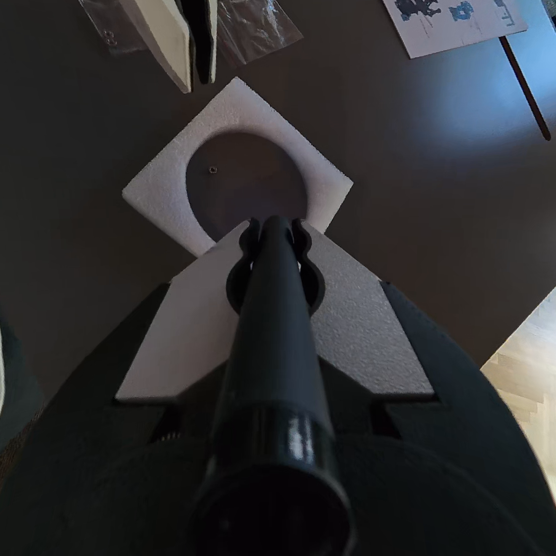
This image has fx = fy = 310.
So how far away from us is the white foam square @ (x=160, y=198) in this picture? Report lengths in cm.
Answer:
17.8 cm
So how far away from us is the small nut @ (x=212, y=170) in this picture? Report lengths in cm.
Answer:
20.3 cm
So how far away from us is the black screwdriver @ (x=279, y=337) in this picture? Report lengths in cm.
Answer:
6.2 cm
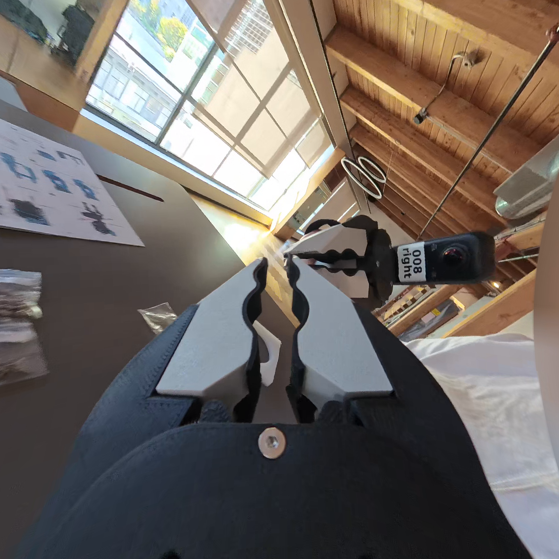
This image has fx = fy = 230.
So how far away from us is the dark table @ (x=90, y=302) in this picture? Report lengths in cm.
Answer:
26.7 cm
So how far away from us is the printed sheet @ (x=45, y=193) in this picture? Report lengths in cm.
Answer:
33.7 cm
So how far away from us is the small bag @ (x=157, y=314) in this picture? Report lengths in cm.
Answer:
32.0 cm
